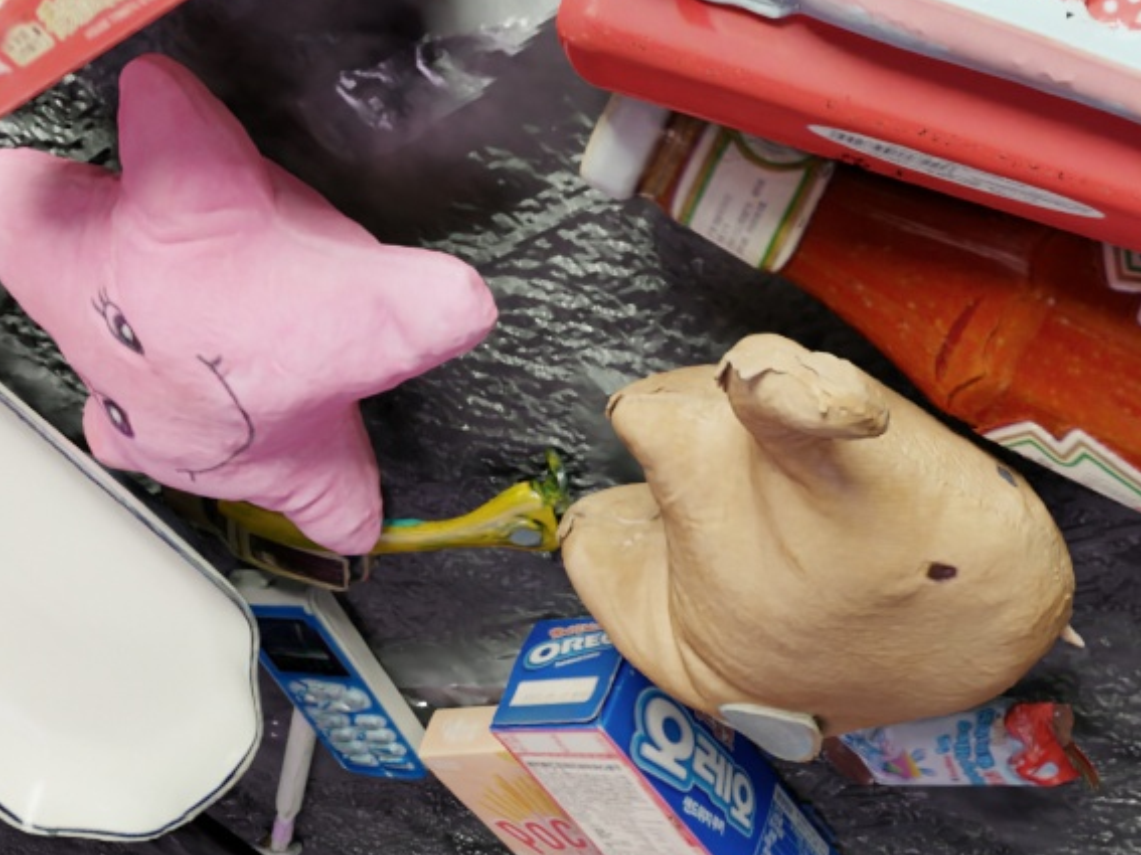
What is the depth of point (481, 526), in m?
0.636
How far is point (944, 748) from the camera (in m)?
0.639
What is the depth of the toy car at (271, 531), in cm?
69.6
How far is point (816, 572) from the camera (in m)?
0.476
